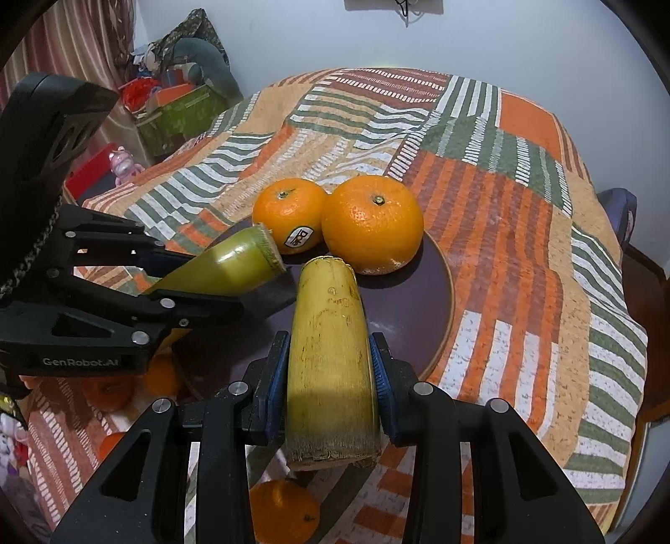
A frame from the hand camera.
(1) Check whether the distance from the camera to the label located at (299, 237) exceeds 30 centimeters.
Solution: no
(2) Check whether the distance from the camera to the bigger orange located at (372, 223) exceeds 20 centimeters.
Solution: no
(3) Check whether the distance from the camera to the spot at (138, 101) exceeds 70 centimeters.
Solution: yes
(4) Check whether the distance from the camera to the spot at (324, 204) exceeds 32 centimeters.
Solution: no
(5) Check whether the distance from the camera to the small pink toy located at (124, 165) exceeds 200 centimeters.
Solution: no
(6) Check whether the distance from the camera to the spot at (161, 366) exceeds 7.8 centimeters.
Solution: yes
